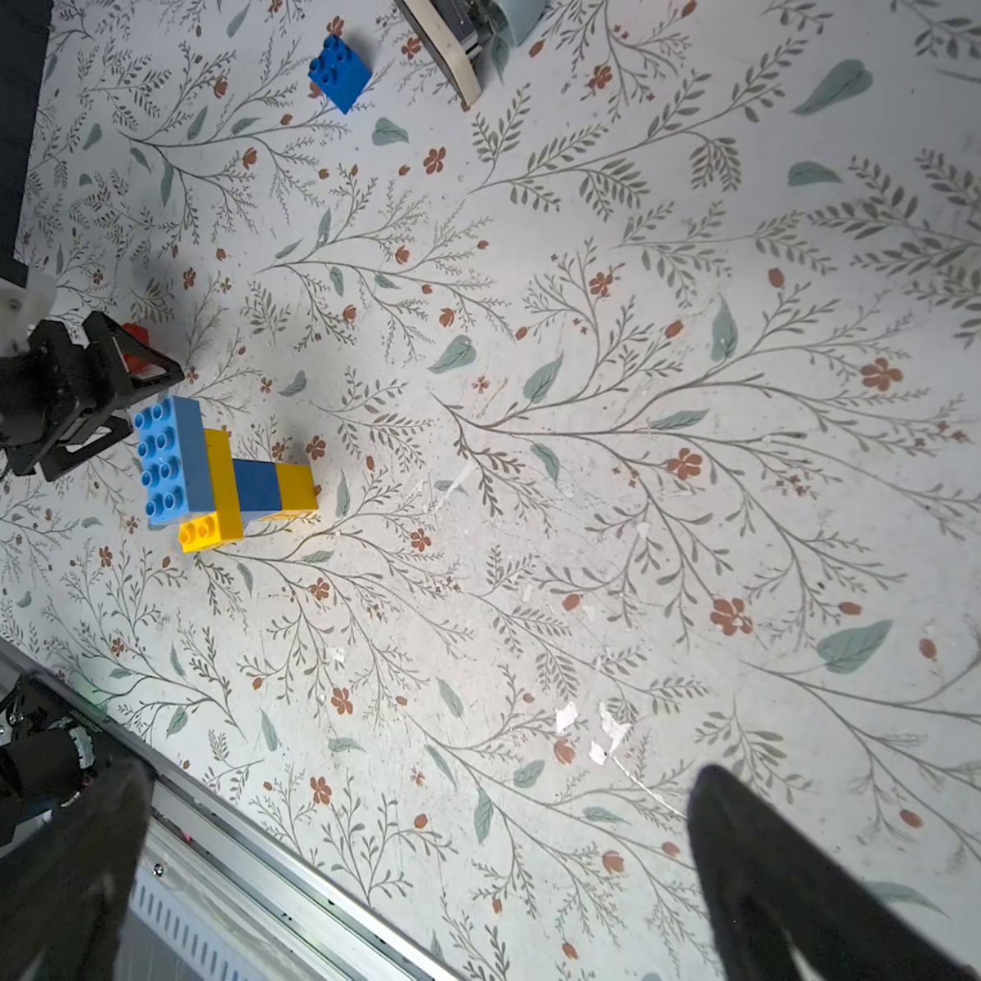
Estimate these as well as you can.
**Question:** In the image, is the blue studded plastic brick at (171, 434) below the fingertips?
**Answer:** no

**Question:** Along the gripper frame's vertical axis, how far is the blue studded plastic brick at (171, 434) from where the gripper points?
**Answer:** down by 2.8cm

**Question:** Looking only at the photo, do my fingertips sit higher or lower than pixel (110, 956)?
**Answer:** higher

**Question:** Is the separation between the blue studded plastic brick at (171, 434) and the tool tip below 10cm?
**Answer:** no

